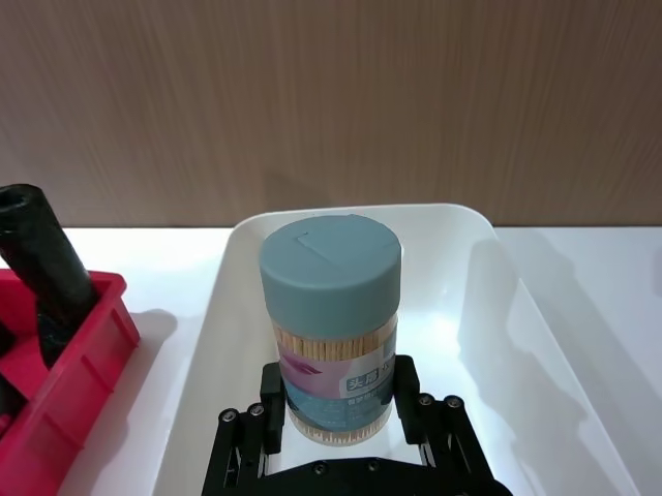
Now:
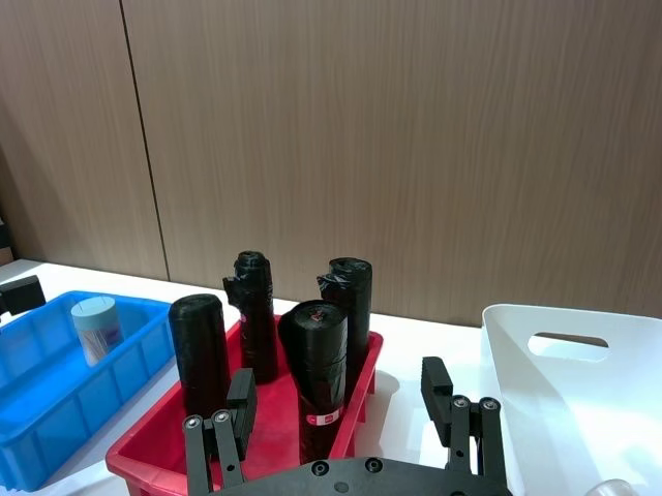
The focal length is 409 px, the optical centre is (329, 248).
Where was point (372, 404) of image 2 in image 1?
[135, 361]
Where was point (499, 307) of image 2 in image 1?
[256, 220]
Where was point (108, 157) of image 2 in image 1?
out of view
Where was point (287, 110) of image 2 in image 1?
out of view
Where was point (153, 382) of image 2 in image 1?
out of view
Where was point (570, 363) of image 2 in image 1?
hidden
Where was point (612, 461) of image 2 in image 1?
hidden
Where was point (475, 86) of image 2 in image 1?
out of view
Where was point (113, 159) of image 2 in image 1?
out of view
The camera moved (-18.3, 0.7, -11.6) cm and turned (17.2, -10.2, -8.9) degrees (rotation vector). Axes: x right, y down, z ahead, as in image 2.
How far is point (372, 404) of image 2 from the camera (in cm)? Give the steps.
Match in image 1: (135, 361)
Lens distortion: small
Corrected for the turn = (135, 361) rotated by (-17.2, 10.2, 8.9) degrees = (175, 465)
Parallax in x = 175 - 372 = -197 px
Pixels from centre = 175 - 329 = -154 px
Depth = (focal length * move right - pixels from centre * move ahead) / parallax = (409 * (-18.3) - (-154) * (-11.6)) / (-197) = (-7484.7 - 1786.4) / (-197) = -9271.1 / (-197) = 47.1 cm
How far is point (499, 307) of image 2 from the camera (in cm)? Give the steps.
Match in image 1: (256, 220)
Lens distortion: small
Corrected for the turn = (256, 220) rotated by (-17.2, 10.2, 8.9) degrees = (325, 338)
Parallax in x = 325 - 499 = -174 px
Pixels from centre = 325 - 329 = -4 px
Depth = (focal length * move right - pixels from centre * move ahead) / parallax = (409 * (-18.3) - (-4) * (-11.6)) / (-174) = (-7484.7 - 46.4) / (-174) = -7531.1 / (-174) = 43.3 cm
